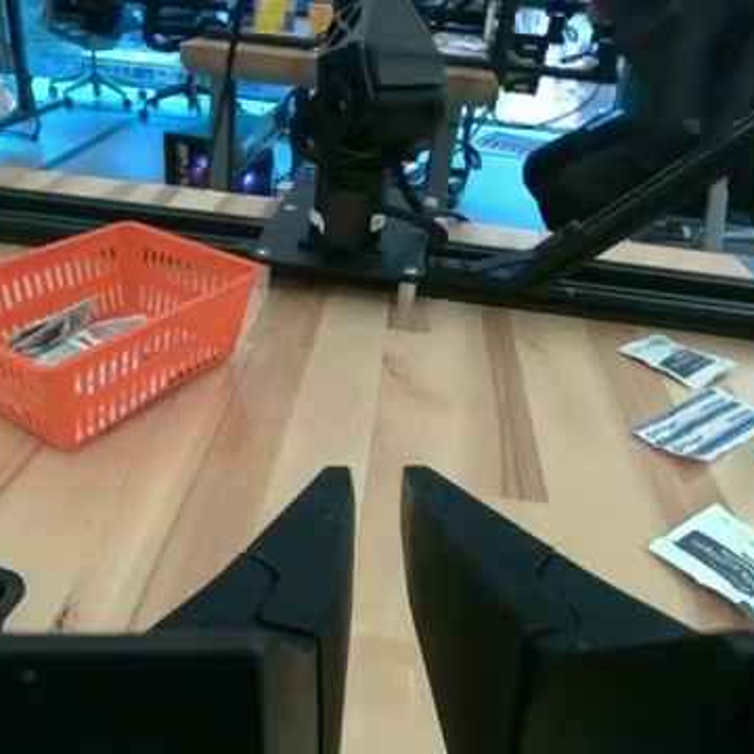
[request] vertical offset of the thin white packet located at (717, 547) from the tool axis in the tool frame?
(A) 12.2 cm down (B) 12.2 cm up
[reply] A
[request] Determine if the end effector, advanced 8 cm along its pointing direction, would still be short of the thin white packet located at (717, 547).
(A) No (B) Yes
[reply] B
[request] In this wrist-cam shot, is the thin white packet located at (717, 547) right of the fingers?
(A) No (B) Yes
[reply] B
